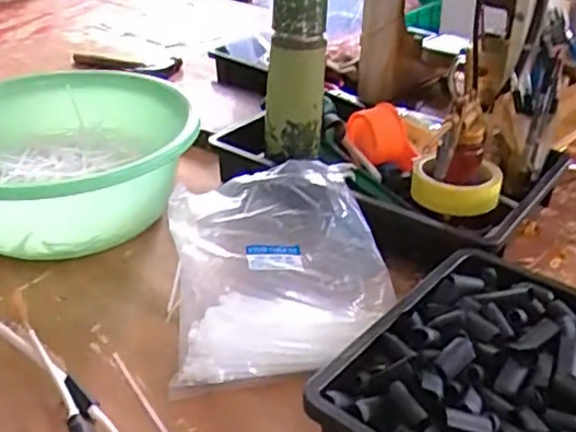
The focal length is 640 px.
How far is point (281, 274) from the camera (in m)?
0.571
